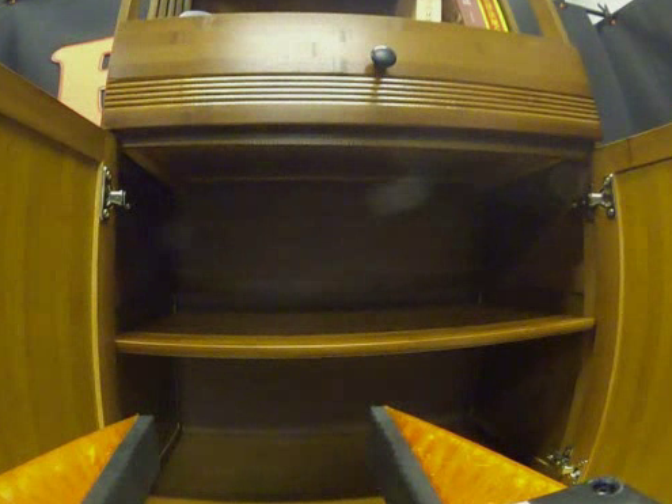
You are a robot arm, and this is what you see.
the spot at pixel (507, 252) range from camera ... 704 millimeters
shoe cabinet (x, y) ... (353, 94)
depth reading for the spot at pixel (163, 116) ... 376 millimeters
